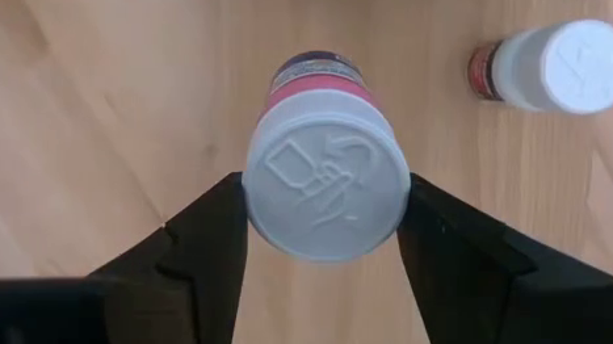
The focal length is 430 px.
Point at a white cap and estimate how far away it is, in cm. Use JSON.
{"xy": [324, 176], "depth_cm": 9.3}
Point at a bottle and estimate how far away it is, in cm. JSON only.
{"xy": [558, 68], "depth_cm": 14.7}
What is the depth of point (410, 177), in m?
0.09
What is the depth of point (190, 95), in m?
0.27
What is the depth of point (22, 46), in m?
0.27
